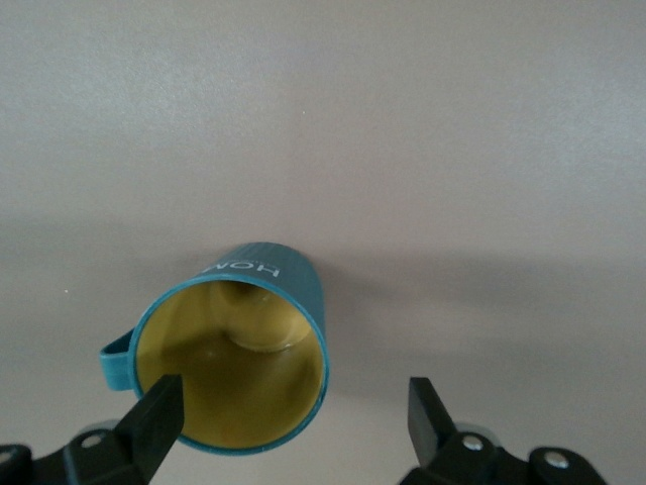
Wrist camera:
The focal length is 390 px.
If the arm carries something sideways from the handle to the cup, which direction does it move across the picture, right or left? right
Which vertical rule-of-thirds line is the handle farther from: right or left? right
If the handle were put where the cup is and the cup where the handle is, would the cup be moving away from the camera? no
